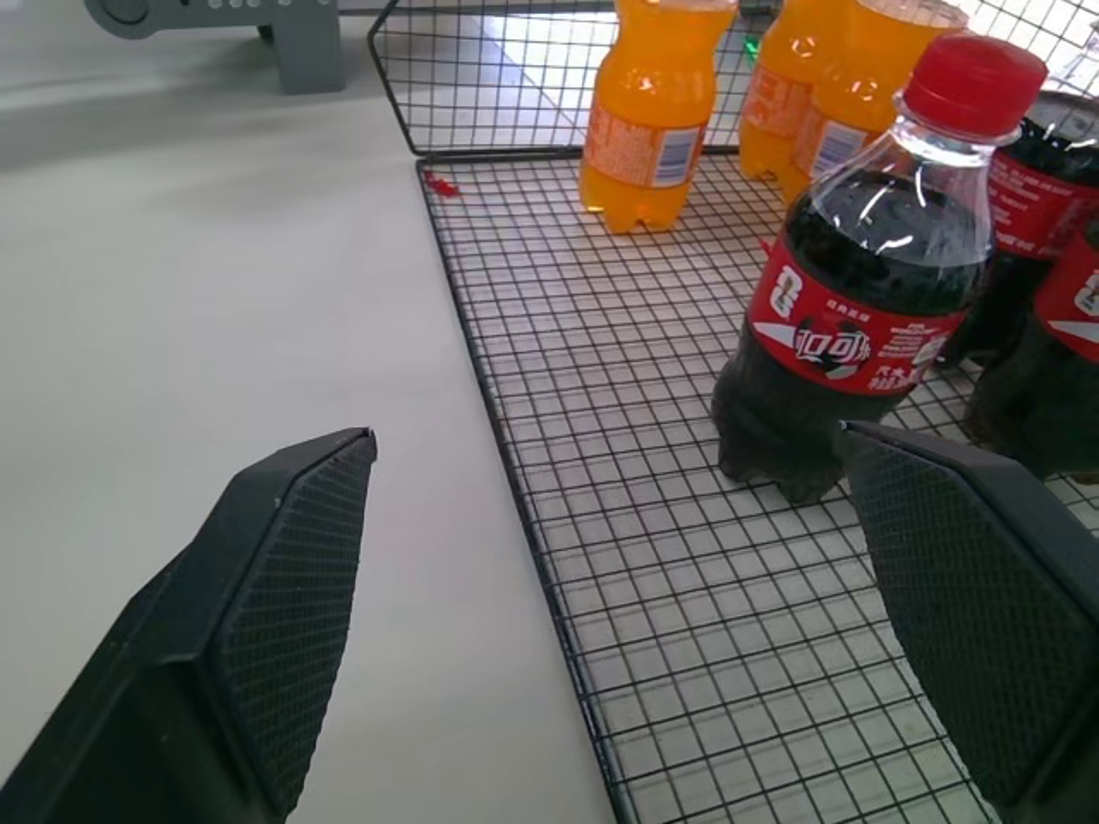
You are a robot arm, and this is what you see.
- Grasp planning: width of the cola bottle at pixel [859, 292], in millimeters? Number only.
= 59
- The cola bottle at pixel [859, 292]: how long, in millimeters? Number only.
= 149
